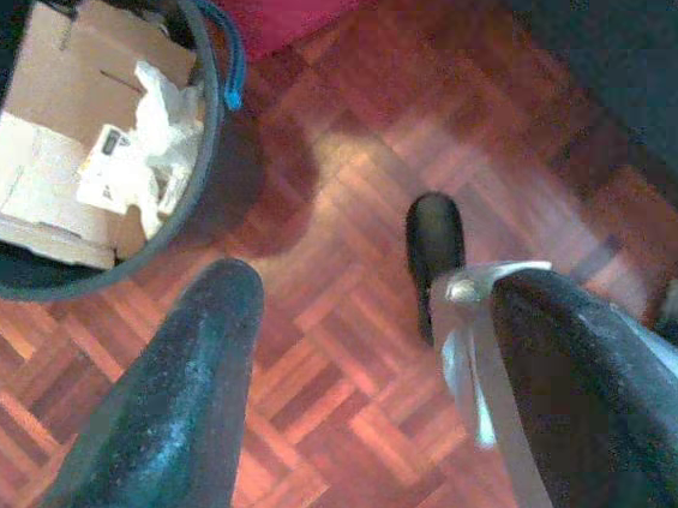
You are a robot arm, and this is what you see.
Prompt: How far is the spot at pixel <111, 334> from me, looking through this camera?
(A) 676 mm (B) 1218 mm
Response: A

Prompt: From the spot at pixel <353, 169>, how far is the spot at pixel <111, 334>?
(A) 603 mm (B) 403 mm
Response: B

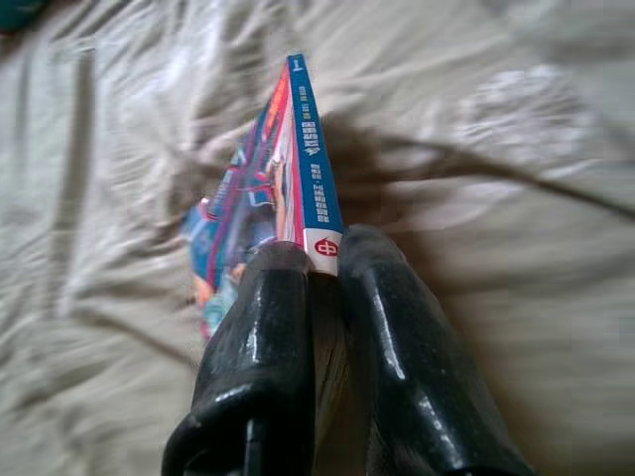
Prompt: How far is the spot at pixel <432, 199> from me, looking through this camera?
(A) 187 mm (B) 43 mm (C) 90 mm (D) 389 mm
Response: A

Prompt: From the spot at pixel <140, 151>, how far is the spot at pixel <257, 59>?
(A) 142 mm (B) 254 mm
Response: A

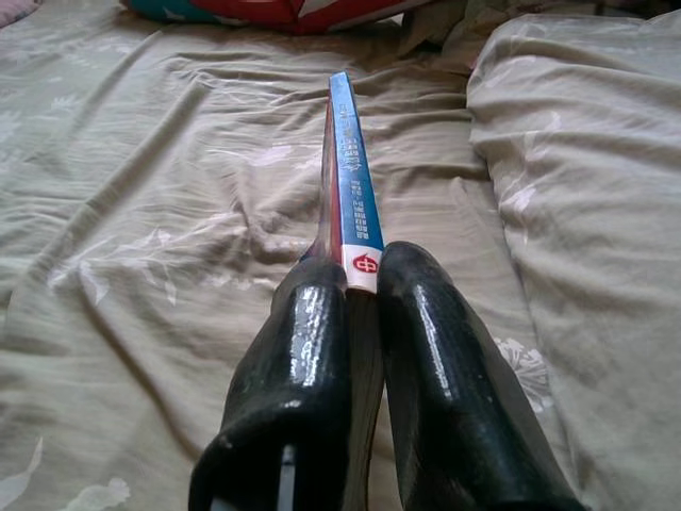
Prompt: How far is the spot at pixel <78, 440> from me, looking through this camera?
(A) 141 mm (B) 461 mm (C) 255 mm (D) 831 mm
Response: C

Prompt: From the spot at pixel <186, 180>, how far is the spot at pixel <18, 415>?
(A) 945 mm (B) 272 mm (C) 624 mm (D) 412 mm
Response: B

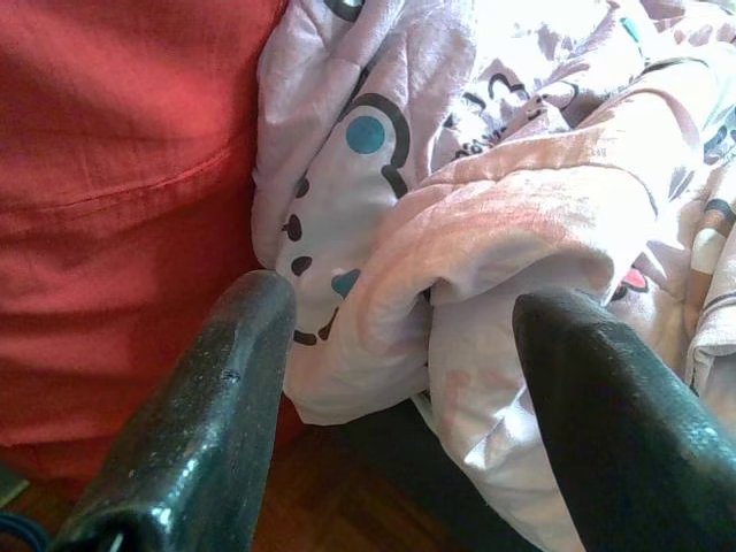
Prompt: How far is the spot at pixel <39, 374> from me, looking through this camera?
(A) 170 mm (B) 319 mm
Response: B

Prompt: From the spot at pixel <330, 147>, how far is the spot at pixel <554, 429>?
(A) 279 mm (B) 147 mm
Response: A

